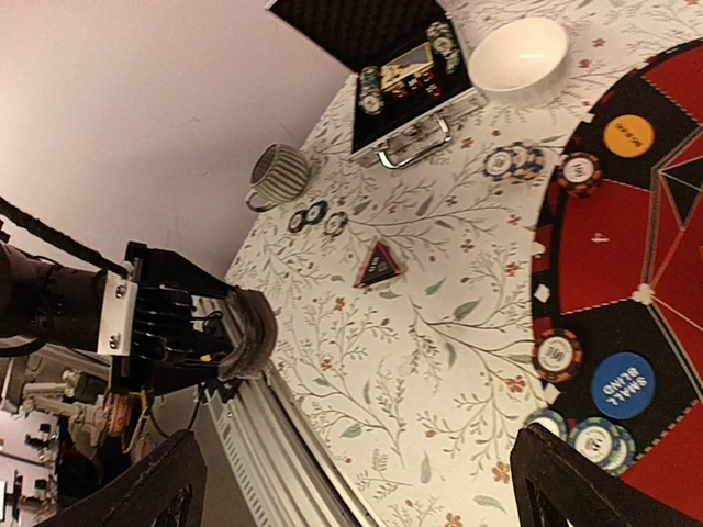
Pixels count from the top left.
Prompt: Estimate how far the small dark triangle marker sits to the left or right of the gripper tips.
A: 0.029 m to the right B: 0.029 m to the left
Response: A

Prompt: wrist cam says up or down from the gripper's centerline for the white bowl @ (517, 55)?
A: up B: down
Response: A

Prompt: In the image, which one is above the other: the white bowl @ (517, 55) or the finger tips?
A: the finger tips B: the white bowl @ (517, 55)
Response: B

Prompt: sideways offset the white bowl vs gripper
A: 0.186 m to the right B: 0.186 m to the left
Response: A

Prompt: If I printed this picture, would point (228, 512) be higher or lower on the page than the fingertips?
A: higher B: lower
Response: B

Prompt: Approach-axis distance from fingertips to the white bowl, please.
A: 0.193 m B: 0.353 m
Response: B

